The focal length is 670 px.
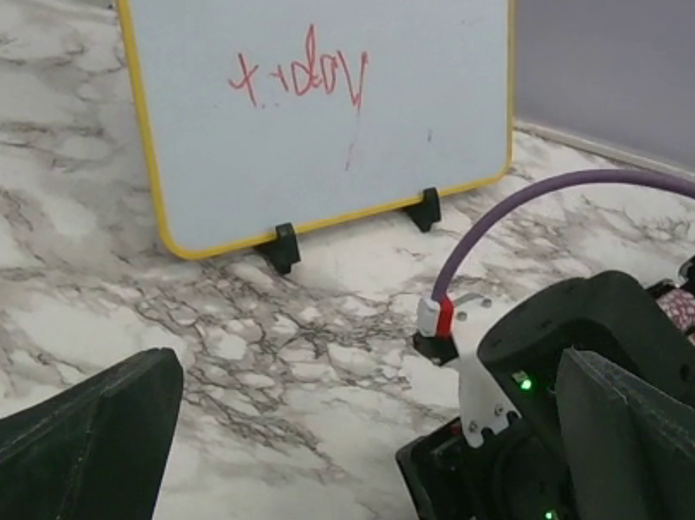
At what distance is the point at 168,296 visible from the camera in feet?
1.615

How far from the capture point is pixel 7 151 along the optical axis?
0.529m

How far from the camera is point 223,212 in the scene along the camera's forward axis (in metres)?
0.495

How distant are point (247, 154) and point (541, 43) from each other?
384mm

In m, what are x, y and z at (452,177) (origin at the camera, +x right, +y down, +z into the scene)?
(0.097, -0.076, 0.612)

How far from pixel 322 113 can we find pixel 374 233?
0.398 ft

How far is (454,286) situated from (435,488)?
0.854ft

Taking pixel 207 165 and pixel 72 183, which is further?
pixel 72 183

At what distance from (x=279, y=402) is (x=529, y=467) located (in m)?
0.200

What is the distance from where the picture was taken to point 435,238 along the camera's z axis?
61.1 centimetres

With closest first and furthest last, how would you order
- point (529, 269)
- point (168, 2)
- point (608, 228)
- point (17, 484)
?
point (17, 484)
point (168, 2)
point (529, 269)
point (608, 228)

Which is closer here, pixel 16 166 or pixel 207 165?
pixel 207 165

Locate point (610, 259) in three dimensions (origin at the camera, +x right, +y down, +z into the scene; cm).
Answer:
(27.1, -0.1, 67.3)

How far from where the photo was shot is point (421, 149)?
585 millimetres

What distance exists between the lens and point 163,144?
0.461 metres

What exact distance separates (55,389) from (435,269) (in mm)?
313

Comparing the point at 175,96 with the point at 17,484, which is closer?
the point at 17,484

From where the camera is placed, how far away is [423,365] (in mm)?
522

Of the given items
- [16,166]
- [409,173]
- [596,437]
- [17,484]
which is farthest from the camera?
[409,173]

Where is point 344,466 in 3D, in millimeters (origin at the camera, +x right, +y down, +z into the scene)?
(-1, 140, 451)

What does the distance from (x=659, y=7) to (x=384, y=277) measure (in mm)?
409

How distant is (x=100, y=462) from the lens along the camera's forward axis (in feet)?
0.364

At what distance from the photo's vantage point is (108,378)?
123 mm
